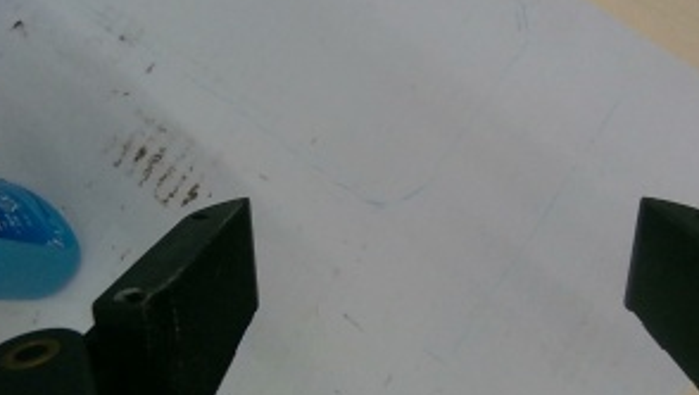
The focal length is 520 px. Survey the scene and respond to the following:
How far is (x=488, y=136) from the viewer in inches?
12.95

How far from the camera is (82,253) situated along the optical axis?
339 mm

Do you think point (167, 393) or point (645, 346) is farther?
point (645, 346)

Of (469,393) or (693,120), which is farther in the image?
(693,120)

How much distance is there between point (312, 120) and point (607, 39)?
8.13 inches

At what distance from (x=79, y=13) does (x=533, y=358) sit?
0.382m

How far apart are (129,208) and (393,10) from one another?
8.58 inches

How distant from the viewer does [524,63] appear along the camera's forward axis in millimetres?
337

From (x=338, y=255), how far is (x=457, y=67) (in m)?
0.147

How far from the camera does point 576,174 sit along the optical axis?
0.319 metres

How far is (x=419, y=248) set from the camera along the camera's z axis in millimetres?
318

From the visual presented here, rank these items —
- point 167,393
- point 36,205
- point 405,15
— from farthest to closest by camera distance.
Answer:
1. point 405,15
2. point 36,205
3. point 167,393

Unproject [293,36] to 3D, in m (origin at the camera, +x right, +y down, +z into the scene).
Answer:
(-0.037, -0.110, 0.357)

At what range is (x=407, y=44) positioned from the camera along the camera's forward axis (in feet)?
1.142

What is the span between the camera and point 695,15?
35.2 cm

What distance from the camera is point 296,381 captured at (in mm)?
309

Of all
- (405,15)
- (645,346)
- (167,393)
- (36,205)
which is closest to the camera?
(167,393)

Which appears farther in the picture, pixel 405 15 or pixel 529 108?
pixel 405 15

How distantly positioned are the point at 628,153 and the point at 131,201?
32.1 cm

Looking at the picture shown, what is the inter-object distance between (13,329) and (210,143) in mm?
164

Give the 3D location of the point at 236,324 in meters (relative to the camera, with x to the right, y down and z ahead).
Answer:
(-0.020, 0.023, 0.094)

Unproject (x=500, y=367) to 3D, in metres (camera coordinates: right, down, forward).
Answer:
(0.090, 0.101, 0.299)

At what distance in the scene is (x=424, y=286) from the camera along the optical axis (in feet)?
1.028
